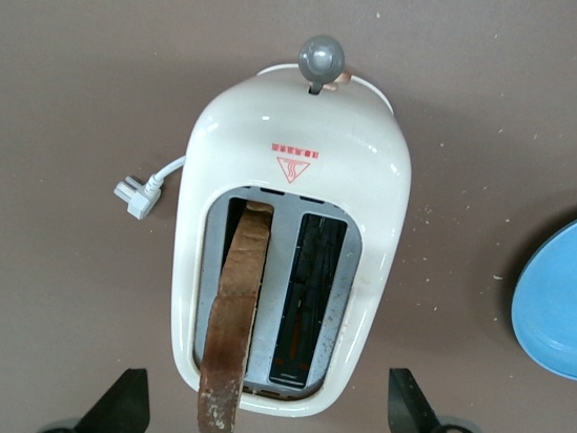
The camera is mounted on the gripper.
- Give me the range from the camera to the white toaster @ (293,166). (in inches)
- 8.3 in.
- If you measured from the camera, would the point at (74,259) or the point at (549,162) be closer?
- The point at (549,162).
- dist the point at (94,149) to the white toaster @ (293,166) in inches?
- 10.7 in.
